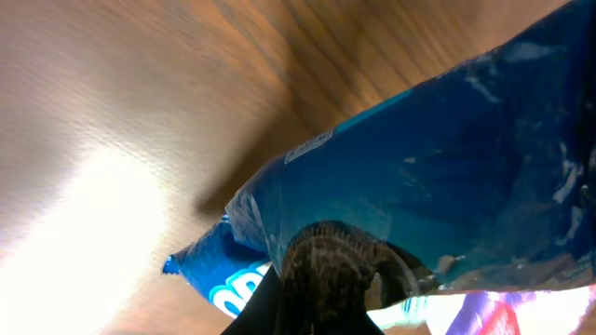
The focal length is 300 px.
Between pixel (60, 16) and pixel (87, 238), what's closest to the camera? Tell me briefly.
It's pixel (60, 16).
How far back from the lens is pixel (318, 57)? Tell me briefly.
Close to 6.5 inches.
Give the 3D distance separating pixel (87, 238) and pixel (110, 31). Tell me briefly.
It's about 4.6 inches.
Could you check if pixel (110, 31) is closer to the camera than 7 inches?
yes
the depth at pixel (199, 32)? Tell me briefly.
The camera is 5.8 inches from pixel (199, 32).
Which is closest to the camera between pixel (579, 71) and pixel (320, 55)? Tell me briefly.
Should be pixel (579, 71).
